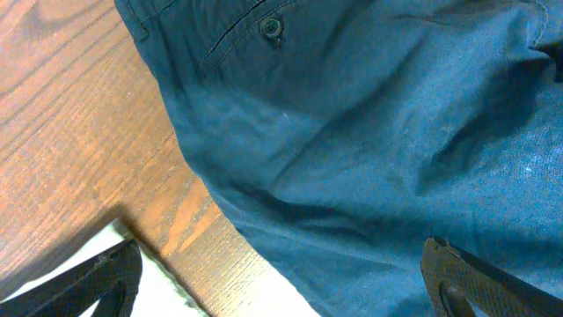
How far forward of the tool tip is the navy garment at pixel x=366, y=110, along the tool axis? About 0.106 meters.
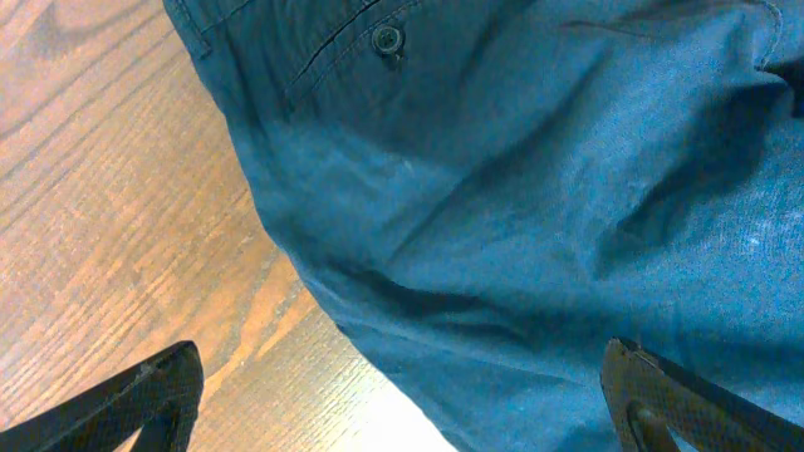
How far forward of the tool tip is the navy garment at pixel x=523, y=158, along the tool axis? About 0.106 meters.
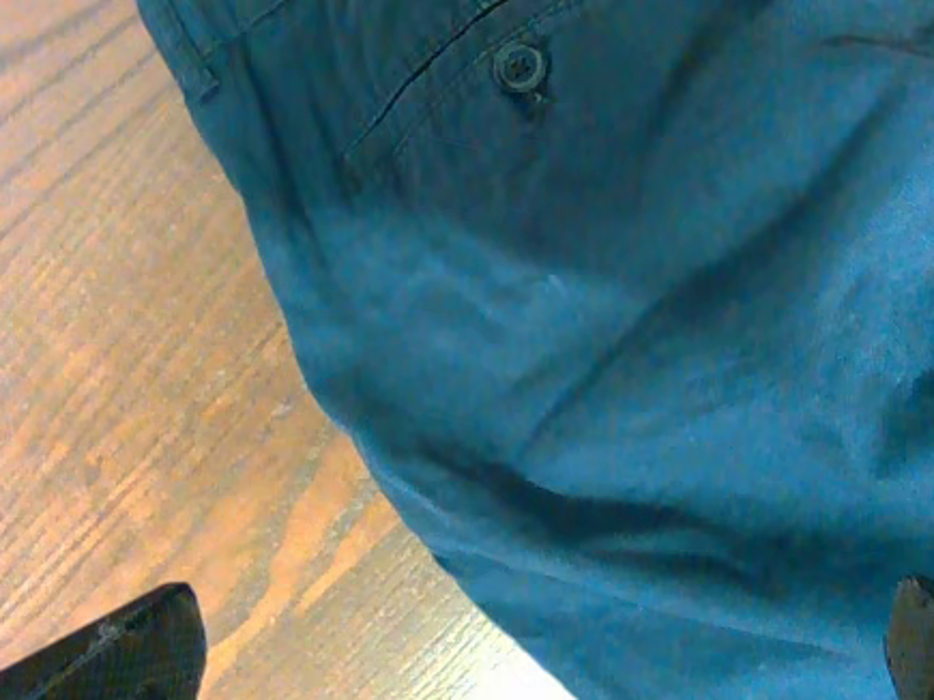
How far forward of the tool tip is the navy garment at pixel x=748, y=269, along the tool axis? About 0.107 meters.
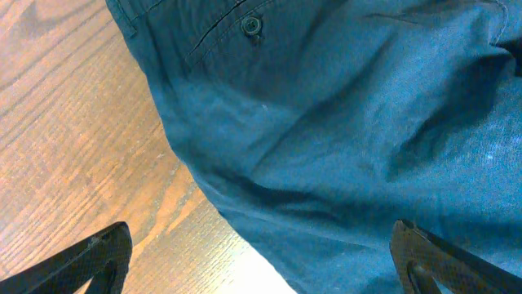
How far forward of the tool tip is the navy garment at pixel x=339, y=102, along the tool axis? About 0.106 meters.
